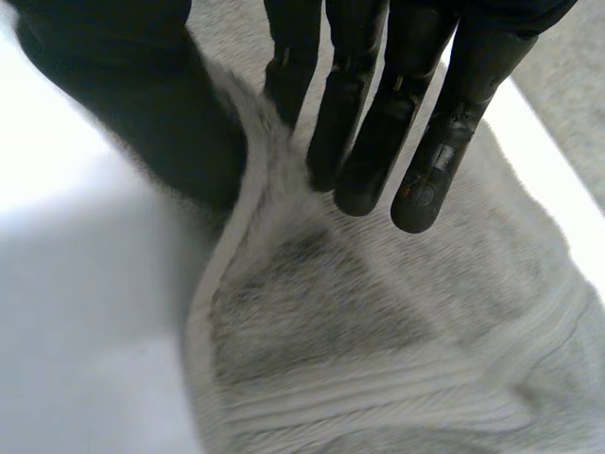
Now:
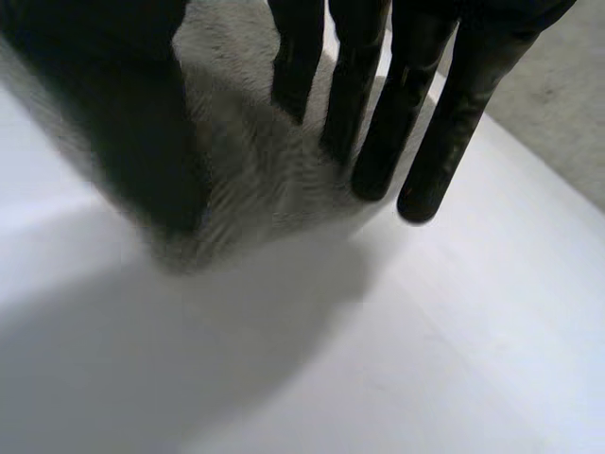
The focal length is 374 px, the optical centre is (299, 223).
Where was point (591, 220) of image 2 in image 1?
out of view
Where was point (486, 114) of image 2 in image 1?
[539, 122]
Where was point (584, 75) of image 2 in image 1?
out of view
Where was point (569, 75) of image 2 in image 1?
out of view
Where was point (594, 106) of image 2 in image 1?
out of view
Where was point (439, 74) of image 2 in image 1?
hidden
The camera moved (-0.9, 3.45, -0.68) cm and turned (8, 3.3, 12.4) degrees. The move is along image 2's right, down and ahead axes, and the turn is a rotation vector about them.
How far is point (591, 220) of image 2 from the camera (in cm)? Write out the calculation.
In image 1: out of view, so can't triangulate
Depth by eye ≈ 52.2 cm
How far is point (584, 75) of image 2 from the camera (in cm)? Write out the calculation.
In image 1: out of view, so can't triangulate
Depth by eye ≈ 53.1 cm
